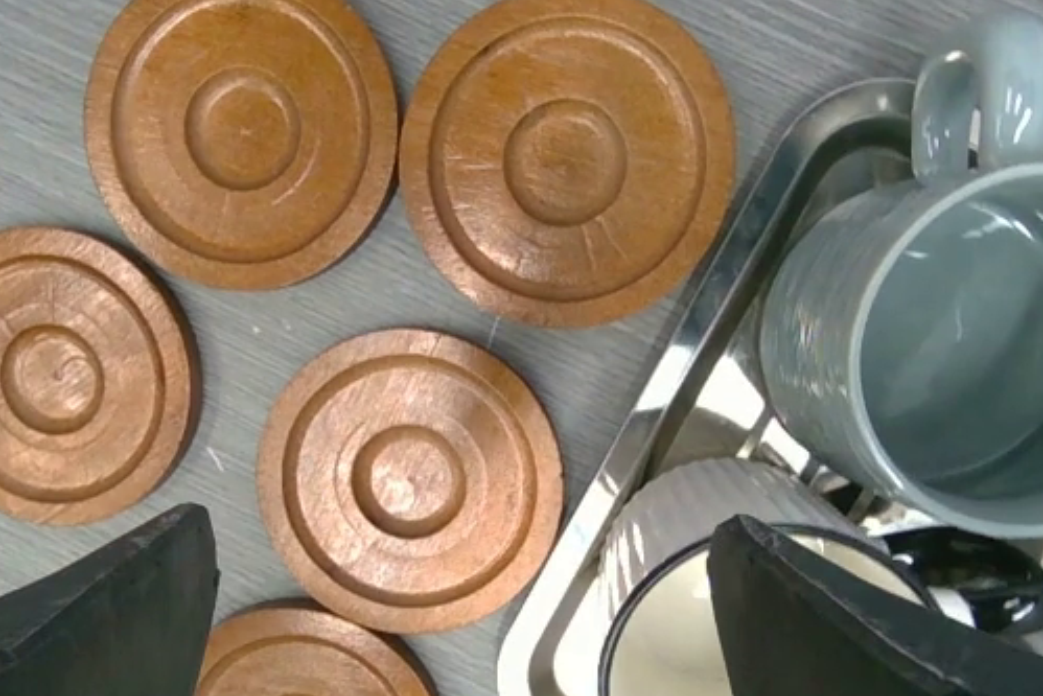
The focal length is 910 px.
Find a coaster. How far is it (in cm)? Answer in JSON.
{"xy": [239, 105], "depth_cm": 30.6}
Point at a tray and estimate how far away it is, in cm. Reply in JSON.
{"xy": [701, 419], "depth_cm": 31.1}
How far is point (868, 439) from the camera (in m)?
0.22
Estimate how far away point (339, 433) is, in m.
0.32
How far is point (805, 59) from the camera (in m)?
0.29
